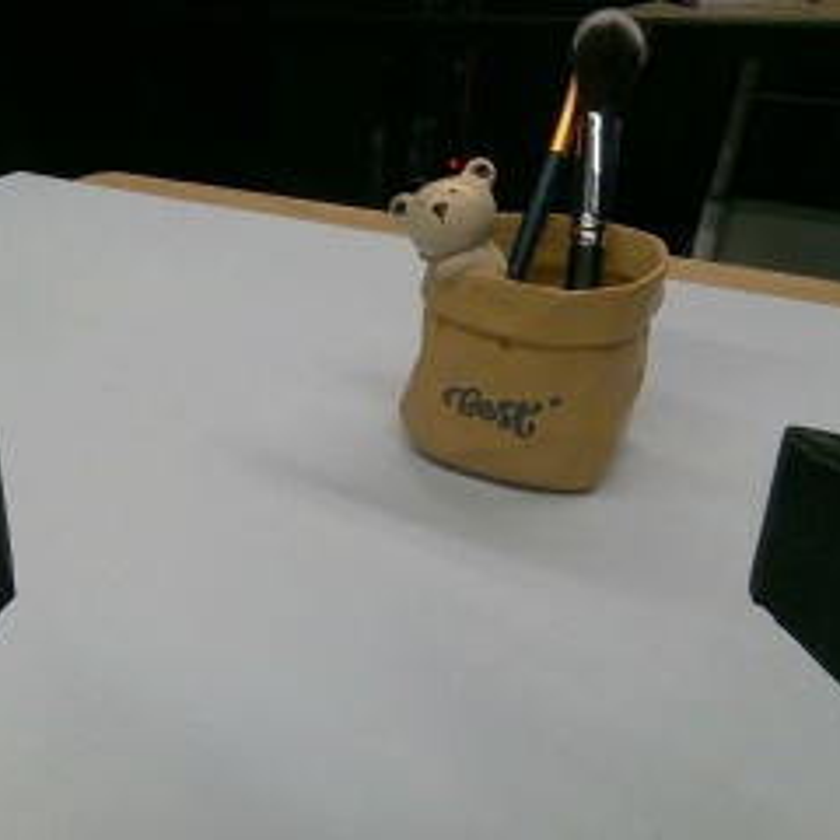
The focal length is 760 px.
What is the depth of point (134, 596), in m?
0.235
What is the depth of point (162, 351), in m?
0.377
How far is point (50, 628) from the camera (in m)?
0.225
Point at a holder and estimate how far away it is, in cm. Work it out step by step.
Location: (530, 365)
Opposite edges: (424, 320), (642, 372)
Size in pixels = √((642 - 424)² + (372 - 320)²) = 224 px
Physical size ≈ 7.2 cm
Depth = focal length × physical size / size in pixels = 760 × 7.2 / 224 = 24.4 cm
